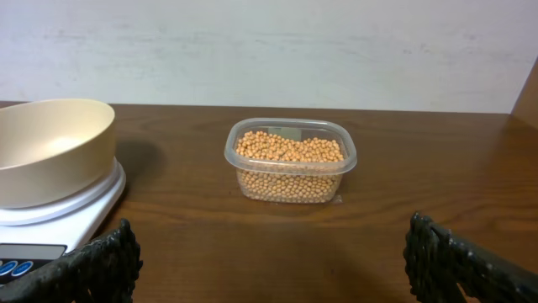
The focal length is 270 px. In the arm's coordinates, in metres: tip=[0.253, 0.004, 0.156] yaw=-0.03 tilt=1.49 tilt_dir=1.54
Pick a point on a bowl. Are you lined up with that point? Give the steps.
Bowl: pixel (56, 131)
Going straight down, the gripper lands: below the image
Gap right in the image: about -0.284 m
Gap up in the image: about 0.265 m
Image right, in the arm's axes = (cos(yaw), sin(yaw)) = (cos(-0.03), sin(-0.03)) = (1.000, -0.030)
Image up, in the arm's axes = (-sin(yaw), cos(yaw)) = (0.030, 1.000)
Move = gap right * image right + gap up * image up = -0.284 * (1.000, -0.030) + 0.265 * (0.030, 1.000) = (-0.276, 0.274) m
Goal = tip + move = (0.253, 0.004) + (-0.276, 0.274) = (-0.023, 0.278) m
Length of the move = sqrt((-0.276)^2 + 0.274^2) = 0.389 m
Lined up (within 0.02 m)? 0.389 >= 0.02, so no
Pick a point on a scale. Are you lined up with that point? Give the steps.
Scale: pixel (45, 230)
Going straight down, the gripper lands: below the image
Gap right in the image: about -0.229 m
Gap up in the image: about 0.138 m
Image right, in the arm's axes = (cos(yaw), sin(yaw)) = (cos(-0.03), sin(-0.03)) = (1.000, -0.030)
Image up, in the arm's axes = (-sin(yaw), cos(yaw)) = (0.030, 1.000)
Move = gap right * image right + gap up * image up = -0.229 * (1.000, -0.030) + 0.138 * (0.030, 1.000) = (-0.225, 0.145) m
Goal = tip + move = (0.253, 0.004) + (-0.225, 0.145) = (0.028, 0.149) m
Length of the move = sqrt((-0.225)^2 + 0.145^2) = 0.268 m
Lined up (within 0.02 m)? 0.268 >= 0.02, so no
